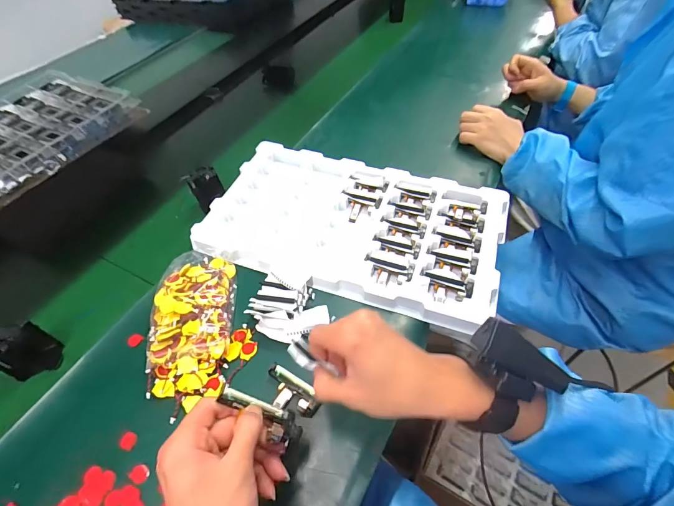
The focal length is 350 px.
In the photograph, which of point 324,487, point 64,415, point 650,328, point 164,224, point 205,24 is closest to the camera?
point 324,487

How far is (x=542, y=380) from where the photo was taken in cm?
27.8

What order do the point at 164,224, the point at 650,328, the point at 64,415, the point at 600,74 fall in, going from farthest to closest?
the point at 600,74, the point at 650,328, the point at 164,224, the point at 64,415

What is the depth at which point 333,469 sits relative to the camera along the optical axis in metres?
0.358

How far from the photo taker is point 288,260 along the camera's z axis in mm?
500

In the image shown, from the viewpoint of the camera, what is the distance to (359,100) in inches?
29.01

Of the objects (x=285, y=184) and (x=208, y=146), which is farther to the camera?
(x=208, y=146)

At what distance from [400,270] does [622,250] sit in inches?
11.53

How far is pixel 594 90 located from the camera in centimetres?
74.7

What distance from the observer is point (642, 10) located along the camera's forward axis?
2.204 ft

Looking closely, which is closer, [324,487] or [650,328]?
[324,487]

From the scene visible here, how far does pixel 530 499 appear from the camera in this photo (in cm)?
76.2

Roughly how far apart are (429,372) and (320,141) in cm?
52.5

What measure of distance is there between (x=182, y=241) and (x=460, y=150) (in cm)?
51.1

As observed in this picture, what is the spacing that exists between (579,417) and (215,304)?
388mm

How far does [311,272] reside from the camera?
47.6 cm

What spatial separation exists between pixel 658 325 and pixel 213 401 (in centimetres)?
70.5

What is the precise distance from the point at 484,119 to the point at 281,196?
382 millimetres

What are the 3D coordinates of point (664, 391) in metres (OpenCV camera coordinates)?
(0.953, 0.403, 1.023)

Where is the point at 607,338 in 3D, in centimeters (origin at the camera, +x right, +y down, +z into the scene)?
(48.8, 15.5, 63.6)

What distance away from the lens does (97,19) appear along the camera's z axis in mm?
2015

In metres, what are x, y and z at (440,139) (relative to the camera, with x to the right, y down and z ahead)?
(0.198, -0.217, 0.675)

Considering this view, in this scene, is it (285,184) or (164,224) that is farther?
(285,184)
